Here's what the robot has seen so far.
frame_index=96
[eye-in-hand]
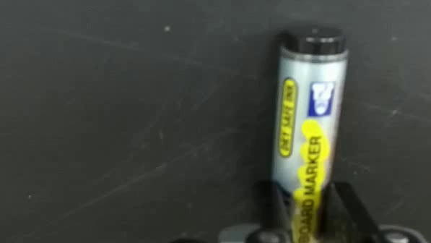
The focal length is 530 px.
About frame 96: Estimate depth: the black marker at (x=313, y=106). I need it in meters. Approximately 0.15 m.
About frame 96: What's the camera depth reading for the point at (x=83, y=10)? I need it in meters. Approximately 0.16 m.
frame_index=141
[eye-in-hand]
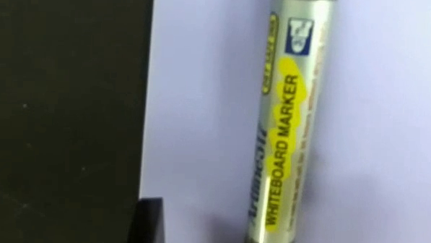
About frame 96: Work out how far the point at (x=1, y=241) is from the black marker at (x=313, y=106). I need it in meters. Approximately 0.12 m.
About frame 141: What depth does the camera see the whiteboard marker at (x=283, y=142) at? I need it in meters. Approximately 0.17 m.
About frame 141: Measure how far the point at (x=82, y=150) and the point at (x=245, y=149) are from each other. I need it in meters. Approximately 0.06 m.
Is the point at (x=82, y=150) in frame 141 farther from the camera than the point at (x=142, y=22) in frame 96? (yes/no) Yes.
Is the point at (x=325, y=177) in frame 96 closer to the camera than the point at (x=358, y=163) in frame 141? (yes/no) Yes.
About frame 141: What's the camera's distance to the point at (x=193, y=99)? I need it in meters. Approximately 0.18 m.
